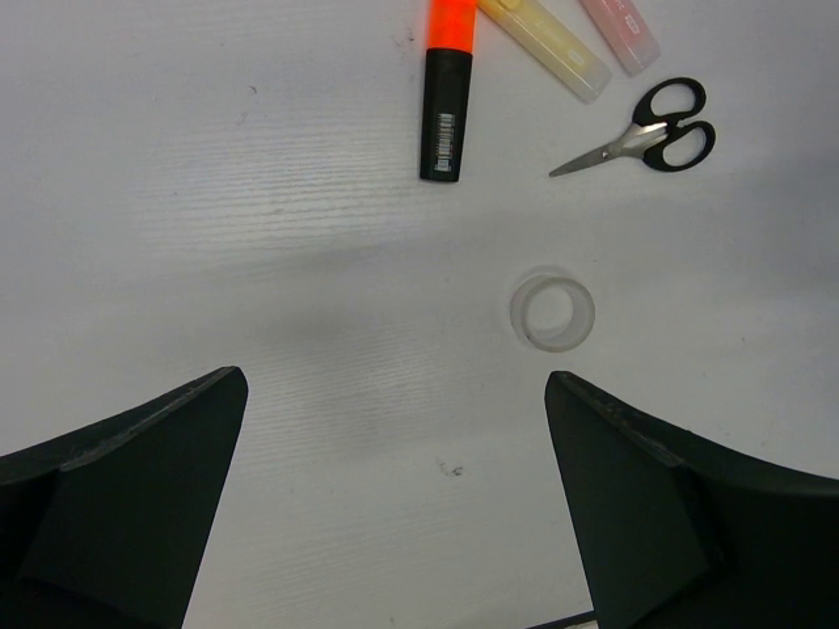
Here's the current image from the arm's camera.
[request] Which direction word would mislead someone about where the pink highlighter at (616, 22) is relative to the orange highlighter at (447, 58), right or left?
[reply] left
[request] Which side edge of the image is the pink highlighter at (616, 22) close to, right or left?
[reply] right
